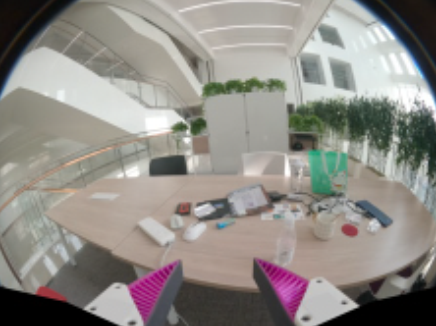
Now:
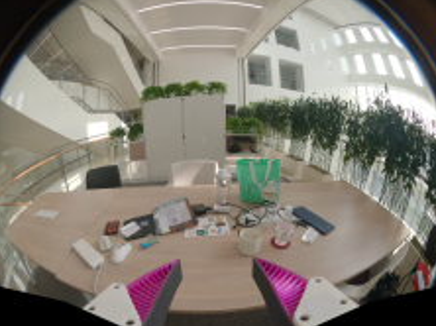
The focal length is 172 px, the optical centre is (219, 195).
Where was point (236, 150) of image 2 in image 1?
[299, 148]
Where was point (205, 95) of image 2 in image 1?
[266, 91]
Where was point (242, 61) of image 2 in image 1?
[294, 59]
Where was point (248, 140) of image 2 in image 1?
[310, 138]
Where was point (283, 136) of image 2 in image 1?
[342, 136]
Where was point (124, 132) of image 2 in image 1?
[187, 126]
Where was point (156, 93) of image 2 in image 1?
[216, 89]
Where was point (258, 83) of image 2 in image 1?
[312, 81]
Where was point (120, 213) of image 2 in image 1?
[192, 195]
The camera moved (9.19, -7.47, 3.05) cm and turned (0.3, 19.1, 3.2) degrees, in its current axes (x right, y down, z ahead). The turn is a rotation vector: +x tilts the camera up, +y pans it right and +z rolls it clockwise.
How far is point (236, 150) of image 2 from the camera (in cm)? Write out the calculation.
In image 1: (299, 148)
Lens distortion: too large to triangulate
Estimated depth ~ 368.1 cm
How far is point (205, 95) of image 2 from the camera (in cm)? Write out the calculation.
In image 1: (266, 91)
Lens distortion: too large to triangulate
Estimated depth ~ 276.1 cm
